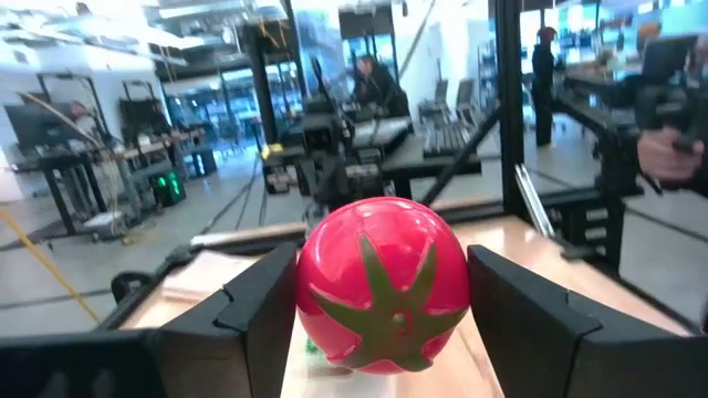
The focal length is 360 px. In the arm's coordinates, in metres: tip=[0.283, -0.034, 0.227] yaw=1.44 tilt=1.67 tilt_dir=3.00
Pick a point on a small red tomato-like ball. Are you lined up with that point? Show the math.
Small red tomato-like ball: pixel (382, 263)
Spot straight below the gripper: (390, 265)
Gap right in the image ~ -0.002 m
Gap up in the image ~ -0.014 m
Image right, in the arm's axes = (cos(yaw), sin(yaw)) = (cos(1.44), sin(1.44)) = (0.130, 0.991)
Image up, in the arm's axes = (-sin(yaw), cos(yaw)) = (-0.991, 0.130)
Move = gap right * image right + gap up * image up = -0.002 * (0.130, 0.991) + (-0.014) * (-0.991, 0.130) = (0.014, -0.004) m
New position = tip + move = (0.283, -0.034) + (0.014, -0.004) = (0.297, -0.038) m
Length of the move = sqrt(0.014**2 + (-0.004)**2) = 0.015 m
Lined up (within 0.02 m)? 0.015 < 0.02, so yes
